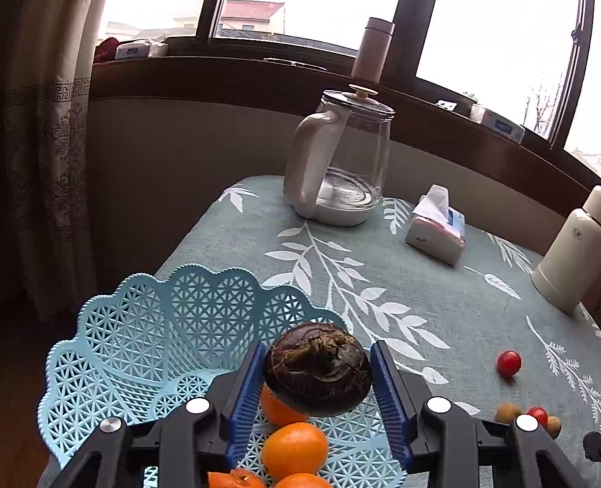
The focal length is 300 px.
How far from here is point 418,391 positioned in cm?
7.8

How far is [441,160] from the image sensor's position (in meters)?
0.634

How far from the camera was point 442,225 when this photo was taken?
1.388 ft

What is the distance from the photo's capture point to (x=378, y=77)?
59.3 cm

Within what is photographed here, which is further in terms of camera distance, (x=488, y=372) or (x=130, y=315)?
(x=488, y=372)

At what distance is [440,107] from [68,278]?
1.141 meters

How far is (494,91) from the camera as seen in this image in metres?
0.655

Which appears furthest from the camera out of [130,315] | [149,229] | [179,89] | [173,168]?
[149,229]

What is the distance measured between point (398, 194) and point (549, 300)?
0.417 m

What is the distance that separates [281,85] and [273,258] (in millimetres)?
457

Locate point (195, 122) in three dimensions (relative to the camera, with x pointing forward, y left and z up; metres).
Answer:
(0.668, 0.257, 0.300)

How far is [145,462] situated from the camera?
0.187 ft

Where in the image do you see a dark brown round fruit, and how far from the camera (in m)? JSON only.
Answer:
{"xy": [318, 369], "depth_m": 0.096}

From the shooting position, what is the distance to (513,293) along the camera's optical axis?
0.398 metres

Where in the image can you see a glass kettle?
[339,168]

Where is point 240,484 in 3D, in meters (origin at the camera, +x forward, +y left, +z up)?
(0.116, 0.033, -0.121)

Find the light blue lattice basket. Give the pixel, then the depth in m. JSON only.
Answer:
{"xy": [143, 325], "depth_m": 0.189}

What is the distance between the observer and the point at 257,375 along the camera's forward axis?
0.099 metres

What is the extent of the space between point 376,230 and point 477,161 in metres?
0.377

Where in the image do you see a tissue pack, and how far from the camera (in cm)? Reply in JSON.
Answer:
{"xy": [437, 227], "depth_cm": 42.4}

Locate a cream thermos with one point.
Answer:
(580, 251)

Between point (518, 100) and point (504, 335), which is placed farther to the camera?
point (518, 100)
